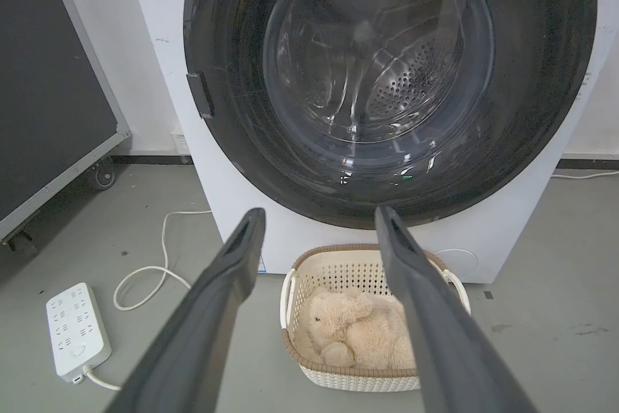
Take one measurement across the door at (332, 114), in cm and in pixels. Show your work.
Physical size ≈ 47.6 cm
Edge pixels: (204, 114), (565, 114)
Size in pixels = 565 - 204 = 361 px
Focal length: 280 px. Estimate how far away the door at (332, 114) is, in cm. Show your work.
Distance from the camera = focal length · physical size / size in pixels = 280 · 47.6 / 361 = 36.9 cm
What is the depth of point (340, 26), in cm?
37.8
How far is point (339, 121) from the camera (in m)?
0.469
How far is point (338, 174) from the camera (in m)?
0.471
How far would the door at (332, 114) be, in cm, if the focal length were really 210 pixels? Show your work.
Distance from the camera = focal length · physical size / size in pixels = 210 · 47.6 / 361 = 27.7 cm
